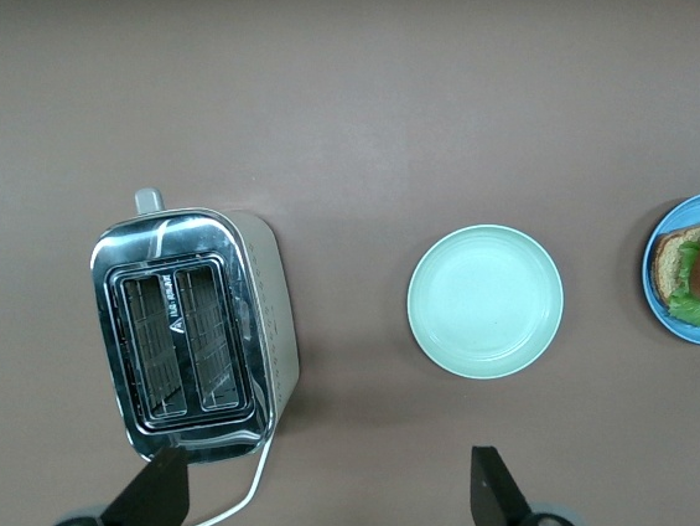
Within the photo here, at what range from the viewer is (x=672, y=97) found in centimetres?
59.2

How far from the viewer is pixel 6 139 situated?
0.63m

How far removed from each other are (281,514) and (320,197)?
0.44 metres

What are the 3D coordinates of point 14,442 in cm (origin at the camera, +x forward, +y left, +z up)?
(66.4, 46.4, -24.8)

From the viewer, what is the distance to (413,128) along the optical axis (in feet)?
2.00

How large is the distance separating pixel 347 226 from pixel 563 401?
371mm

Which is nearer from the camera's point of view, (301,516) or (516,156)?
(516,156)

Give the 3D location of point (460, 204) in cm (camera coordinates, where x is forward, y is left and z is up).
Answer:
(61.4, -14.2, 7.5)

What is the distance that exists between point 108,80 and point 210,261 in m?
0.34

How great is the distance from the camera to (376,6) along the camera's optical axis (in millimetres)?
598

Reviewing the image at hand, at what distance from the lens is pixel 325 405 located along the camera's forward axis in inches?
25.31

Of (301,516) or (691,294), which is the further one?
(301,516)

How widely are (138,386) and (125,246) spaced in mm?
132

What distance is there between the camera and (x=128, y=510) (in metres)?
0.11

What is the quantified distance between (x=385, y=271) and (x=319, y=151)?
0.17 meters

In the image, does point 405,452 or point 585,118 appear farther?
point 405,452

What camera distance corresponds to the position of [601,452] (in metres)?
0.63

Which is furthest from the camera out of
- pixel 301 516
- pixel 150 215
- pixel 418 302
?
pixel 301 516

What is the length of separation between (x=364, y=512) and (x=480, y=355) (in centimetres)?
27.2

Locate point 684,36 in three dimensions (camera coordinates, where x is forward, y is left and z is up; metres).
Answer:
(0.586, -0.414, 0.280)

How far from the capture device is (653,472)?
2.074 ft

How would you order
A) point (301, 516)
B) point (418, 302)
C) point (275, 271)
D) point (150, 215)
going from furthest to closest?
point (301, 516) > point (418, 302) > point (275, 271) > point (150, 215)

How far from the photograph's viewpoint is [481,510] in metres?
0.14
